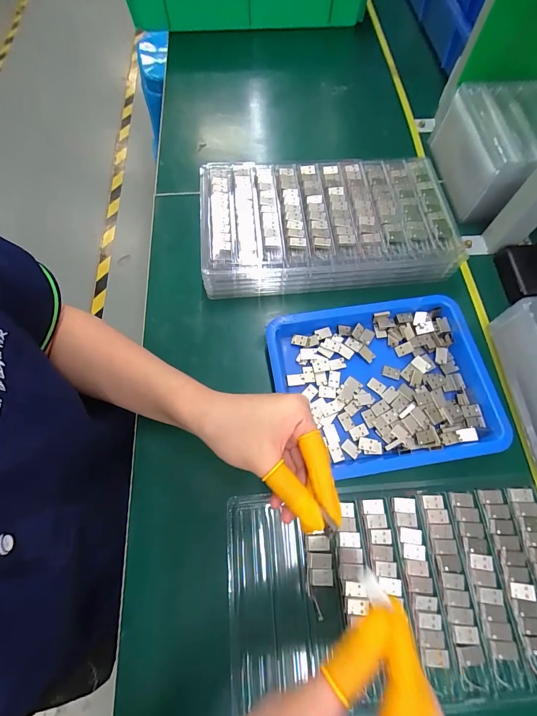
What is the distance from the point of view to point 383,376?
0.36 meters

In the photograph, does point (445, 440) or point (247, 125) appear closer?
point (445, 440)

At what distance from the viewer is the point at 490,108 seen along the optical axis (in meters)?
0.46

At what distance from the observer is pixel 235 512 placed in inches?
12.25

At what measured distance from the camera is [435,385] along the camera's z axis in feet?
1.15

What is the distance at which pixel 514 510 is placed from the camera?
1.008 ft

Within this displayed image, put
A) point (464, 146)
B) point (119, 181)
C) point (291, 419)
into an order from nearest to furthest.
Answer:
point (291, 419), point (464, 146), point (119, 181)

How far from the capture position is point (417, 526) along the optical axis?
30.1 cm

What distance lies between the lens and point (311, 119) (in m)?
0.57

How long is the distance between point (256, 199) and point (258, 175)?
0.04m

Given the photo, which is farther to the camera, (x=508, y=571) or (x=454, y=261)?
(x=454, y=261)

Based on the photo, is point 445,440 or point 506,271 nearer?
point 445,440

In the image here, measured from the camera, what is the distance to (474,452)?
31.0cm

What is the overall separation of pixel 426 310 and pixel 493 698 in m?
0.34

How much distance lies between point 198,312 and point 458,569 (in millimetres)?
359

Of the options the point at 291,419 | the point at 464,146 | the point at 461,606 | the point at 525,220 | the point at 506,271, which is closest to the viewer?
the point at 291,419

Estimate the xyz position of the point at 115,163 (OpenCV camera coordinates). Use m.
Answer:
(-0.729, -0.925, 1.584)

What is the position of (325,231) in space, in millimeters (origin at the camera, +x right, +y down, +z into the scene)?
(66, -145, 382)

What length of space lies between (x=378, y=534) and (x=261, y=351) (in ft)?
0.70

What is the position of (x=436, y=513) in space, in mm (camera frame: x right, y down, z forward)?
(155, 143, 306)

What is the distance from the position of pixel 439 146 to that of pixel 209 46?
0.48 m

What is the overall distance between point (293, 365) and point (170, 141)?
1.339 feet

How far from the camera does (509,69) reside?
17.86 inches
